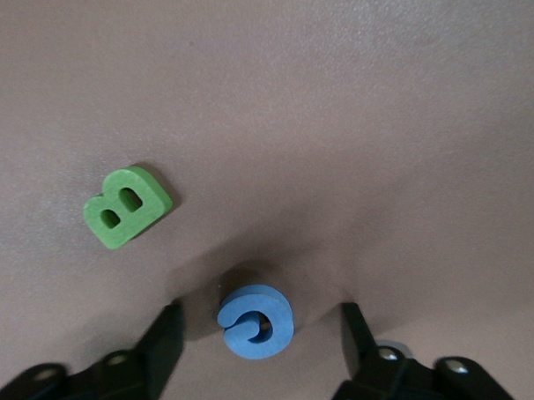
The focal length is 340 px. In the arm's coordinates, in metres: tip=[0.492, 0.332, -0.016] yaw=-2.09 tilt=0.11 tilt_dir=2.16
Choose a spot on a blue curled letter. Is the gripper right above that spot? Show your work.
Blue curled letter: pixel (255, 321)
Going straight down, the gripper lands at: (261, 315)
Gap right in the image ≈ 0.000 m
Gap up in the image ≈ 0.007 m
Image right, in the arm's axes = (cos(yaw), sin(yaw)) = (cos(-2.09), sin(-2.09)) = (-0.496, -0.868)
Image up, in the arm's axes = (-sin(yaw), cos(yaw)) = (0.868, -0.496)
Move = gap right × image right + gap up × image up = 0.000 × (-0.496, -0.868) + 0.007 × (0.868, -0.496) = (0.006, -0.003) m
Target = tip + move = (0.492, 0.332) + (0.006, -0.003) = (0.498, 0.329) m
Distance to move = √(0.006² + (-0.003)²) = 0.007 m
Lined up (within 0.02 m)? 0.007 < 0.02, so yes
